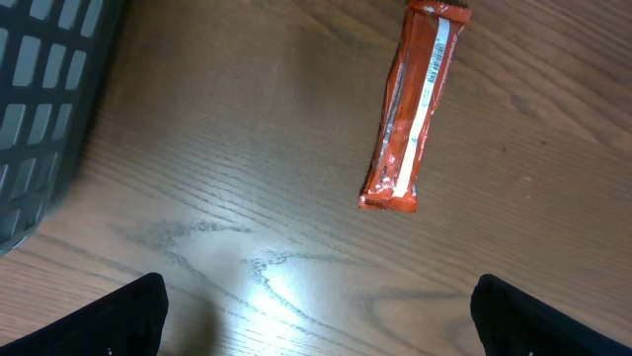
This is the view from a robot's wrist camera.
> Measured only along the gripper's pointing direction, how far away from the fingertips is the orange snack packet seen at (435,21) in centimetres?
21.1 centimetres.
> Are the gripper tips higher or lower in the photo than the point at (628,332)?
Higher.
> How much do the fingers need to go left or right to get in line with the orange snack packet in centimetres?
Right: 9.4 centimetres.
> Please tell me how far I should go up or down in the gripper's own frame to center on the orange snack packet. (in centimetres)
Up: 7.3 centimetres.
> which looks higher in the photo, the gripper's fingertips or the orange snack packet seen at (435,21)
The orange snack packet seen at (435,21).
